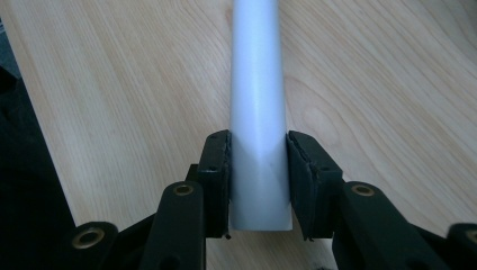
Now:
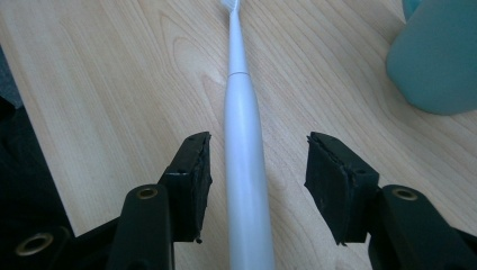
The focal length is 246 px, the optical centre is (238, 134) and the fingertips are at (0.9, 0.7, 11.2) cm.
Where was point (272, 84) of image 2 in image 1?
[315, 16]
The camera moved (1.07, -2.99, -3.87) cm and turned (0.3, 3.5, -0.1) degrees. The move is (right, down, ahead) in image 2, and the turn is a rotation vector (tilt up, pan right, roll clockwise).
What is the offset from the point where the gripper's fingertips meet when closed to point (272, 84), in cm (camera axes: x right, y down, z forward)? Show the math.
Same point in image 1: (315, 16)
Lens distortion: small
Without the rotation = (315, 16) rotated by (-0.3, -3.5, 0.1) degrees = (299, 20)
Shift in y = 20 - 84 = -64 px
Pixels from centre = 20 - 134 = -114 px
Depth = (focal length * move down - pixels from centre * move ahead) / shift = (246 * (-2.99) - (-114) * (-3.87)) / (-64) = (-735.54 - 441.18) / (-64) = -1176.72 / (-64) = 18.4 cm
Right of the camera = (x - centre x) * depth / focal length = (272 - 238) * 18.4 / 246 = 2.5 cm
Down from the camera = (y - centre y) * depth / focal length = (84 - 134) * 18.4 / 246 = -3.7 cm
Offset = (right, down, depth) - fingertips = (2.5, -3.7, 18.4) - (0.9, 0.7, 11.2) = (1.6, -4.4, 7.2) cm
Is that point where the fingertips would close? no
